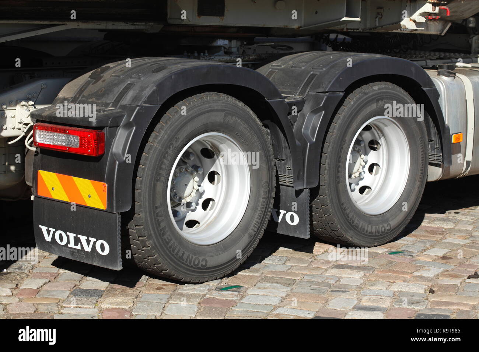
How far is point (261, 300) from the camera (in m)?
4.367
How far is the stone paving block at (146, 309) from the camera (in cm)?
417.2
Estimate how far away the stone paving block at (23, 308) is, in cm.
416.8
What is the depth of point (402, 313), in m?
4.164
